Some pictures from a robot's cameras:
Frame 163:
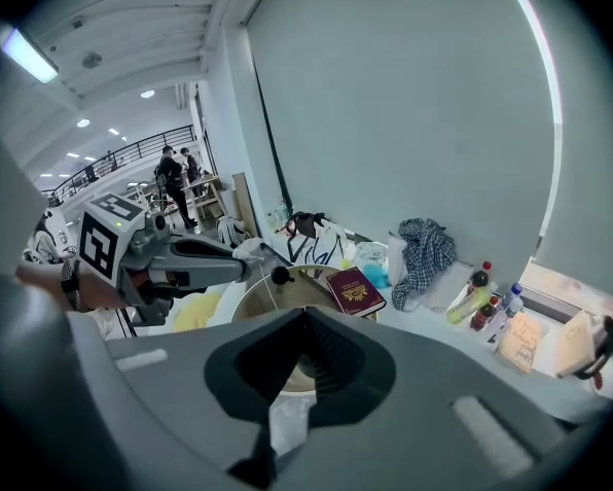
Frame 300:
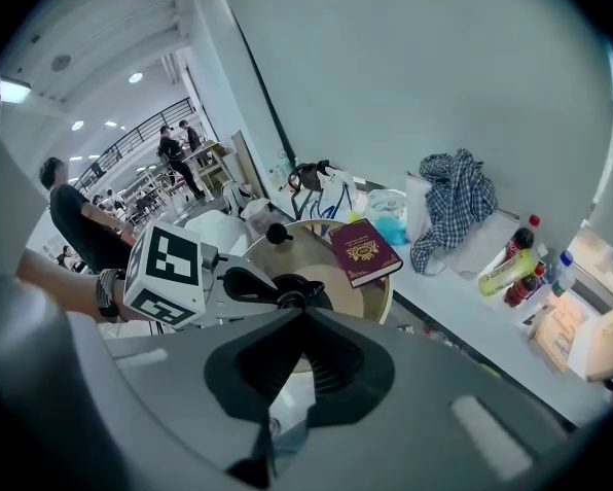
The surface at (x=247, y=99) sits 0.9 m from the camera.
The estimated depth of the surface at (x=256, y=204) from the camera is 1.5 m.
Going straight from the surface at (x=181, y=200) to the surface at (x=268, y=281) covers 3.6 m.
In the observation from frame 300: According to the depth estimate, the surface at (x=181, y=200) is 2.6 m from the camera.
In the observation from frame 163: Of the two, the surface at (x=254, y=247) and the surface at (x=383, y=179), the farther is the surface at (x=254, y=247).
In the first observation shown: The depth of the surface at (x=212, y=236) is 2.1 m.
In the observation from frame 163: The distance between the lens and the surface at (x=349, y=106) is 0.6 m.
